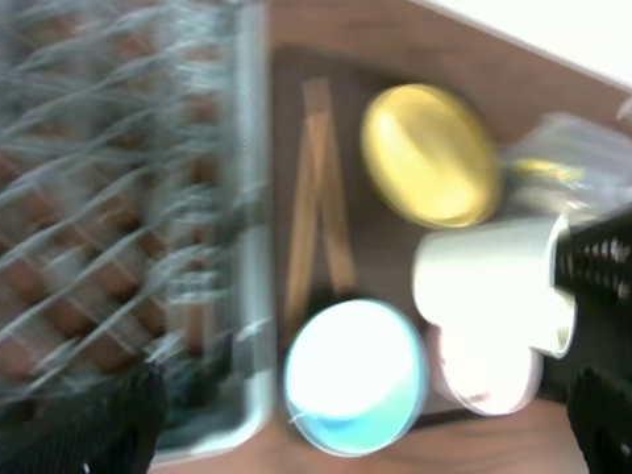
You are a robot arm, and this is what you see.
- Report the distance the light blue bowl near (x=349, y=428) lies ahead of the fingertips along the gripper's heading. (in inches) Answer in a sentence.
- The gripper's remaining advance to be level with the light blue bowl near (x=349, y=428) is 7.3 inches.
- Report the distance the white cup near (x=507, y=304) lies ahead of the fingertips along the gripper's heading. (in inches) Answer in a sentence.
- The gripper's remaining advance to be level with the white cup near (x=507, y=304) is 6.2 inches.
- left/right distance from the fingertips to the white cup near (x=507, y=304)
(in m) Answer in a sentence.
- Lining my fingers up with the white cup near (x=507, y=304) takes a sideways move of 0.094 meters right.
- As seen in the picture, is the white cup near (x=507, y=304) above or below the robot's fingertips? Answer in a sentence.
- The white cup near (x=507, y=304) appears above the robot's fingertips in the picture.
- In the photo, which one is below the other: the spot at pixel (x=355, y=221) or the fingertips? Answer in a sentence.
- The fingertips appear below the spot at pixel (x=355, y=221) in the photo.
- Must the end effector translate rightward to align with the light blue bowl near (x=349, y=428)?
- No.
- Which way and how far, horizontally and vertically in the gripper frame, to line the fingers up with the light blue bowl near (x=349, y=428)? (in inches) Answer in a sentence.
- In the gripper's own frame, pointing the fingers straight at the light blue bowl near (x=349, y=428) calls for a shift of 0.4 inches left and 9.3 inches down.
